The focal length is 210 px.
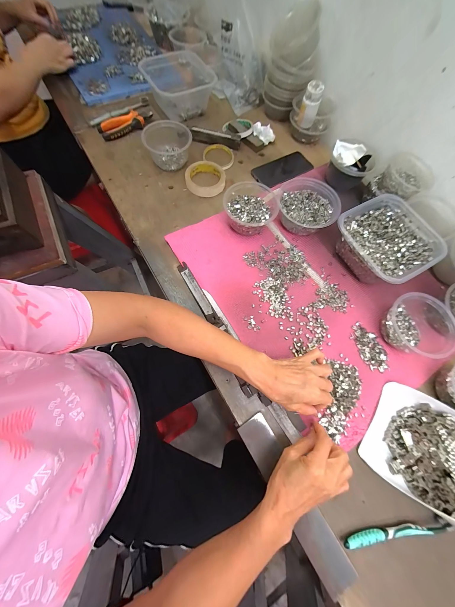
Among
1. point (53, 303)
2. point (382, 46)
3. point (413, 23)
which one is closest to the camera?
point (53, 303)

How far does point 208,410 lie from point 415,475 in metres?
0.787

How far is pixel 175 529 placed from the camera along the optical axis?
1.431ft

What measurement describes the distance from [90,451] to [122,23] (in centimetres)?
118.2

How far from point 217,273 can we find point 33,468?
1.206 feet

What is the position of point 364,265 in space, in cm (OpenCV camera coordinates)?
(26.7, -7.5, 41.7)

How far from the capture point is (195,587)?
26.0 cm

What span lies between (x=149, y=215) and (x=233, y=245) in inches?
8.24

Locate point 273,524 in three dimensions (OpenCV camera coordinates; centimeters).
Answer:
(5.8, 27.8, 27.0)

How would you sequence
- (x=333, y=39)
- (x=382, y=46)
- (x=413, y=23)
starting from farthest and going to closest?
(x=333, y=39) → (x=382, y=46) → (x=413, y=23)

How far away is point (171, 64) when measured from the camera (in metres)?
0.599

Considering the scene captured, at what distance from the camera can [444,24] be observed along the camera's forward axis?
14.58 inches

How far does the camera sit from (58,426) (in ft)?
0.790

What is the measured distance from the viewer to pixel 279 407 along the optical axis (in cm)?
37.0

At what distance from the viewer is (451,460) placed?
0.324 m

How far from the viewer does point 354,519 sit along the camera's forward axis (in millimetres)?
332

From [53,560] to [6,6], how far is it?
4.400ft

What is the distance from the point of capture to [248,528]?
0.911ft

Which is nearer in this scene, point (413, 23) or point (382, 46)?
point (413, 23)

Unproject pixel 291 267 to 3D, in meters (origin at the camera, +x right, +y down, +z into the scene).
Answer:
(0.139, -0.079, 0.464)

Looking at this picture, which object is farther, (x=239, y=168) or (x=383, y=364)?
(x=239, y=168)

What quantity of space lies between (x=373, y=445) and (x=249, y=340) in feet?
0.886

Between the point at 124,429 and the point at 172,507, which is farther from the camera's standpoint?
the point at 172,507
